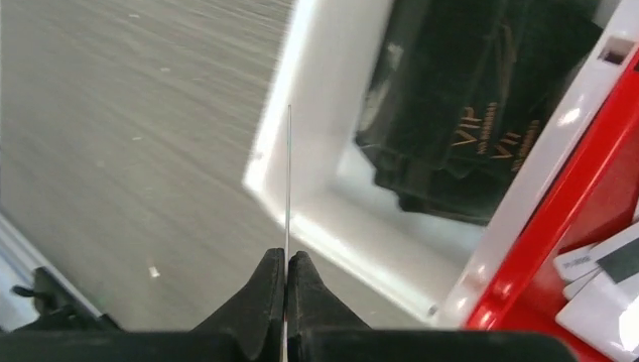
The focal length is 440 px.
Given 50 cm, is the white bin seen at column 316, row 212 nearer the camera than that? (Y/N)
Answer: Y
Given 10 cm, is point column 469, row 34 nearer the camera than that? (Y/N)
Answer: N
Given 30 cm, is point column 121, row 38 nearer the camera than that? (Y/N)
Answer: N
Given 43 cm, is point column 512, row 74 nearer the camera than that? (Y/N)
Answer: Y
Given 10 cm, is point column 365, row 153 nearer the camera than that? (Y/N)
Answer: N
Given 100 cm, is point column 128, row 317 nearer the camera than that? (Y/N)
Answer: Y
